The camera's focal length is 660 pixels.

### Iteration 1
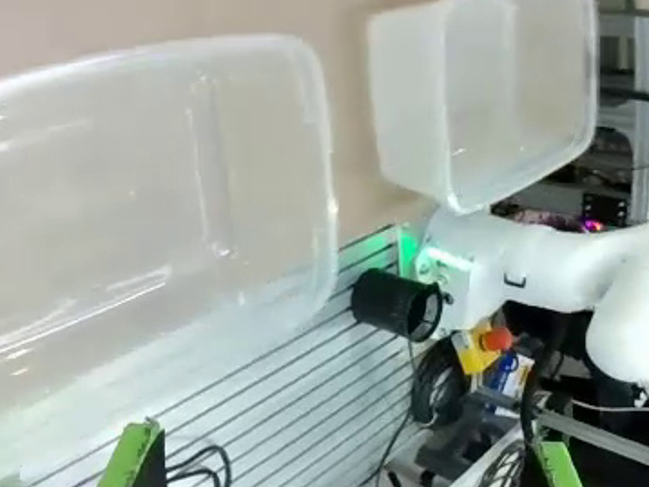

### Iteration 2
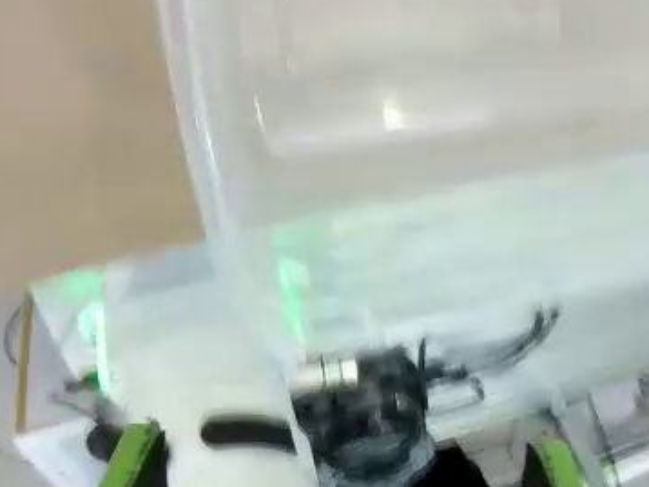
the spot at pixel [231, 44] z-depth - 0.27 m
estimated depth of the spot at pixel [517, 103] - 0.32 m
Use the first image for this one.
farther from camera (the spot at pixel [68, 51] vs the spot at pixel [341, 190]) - the spot at pixel [341, 190]
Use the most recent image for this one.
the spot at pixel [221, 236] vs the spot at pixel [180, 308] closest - the spot at pixel [221, 236]
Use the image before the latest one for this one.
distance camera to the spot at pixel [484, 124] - 0.79 m
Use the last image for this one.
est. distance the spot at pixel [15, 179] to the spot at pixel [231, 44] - 0.11 m
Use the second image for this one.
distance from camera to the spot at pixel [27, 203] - 0.28 m
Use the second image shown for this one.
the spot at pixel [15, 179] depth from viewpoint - 0.28 m
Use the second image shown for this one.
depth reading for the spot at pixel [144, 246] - 0.32 m
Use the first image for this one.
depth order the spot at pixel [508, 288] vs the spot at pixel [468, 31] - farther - the spot at pixel [508, 288]
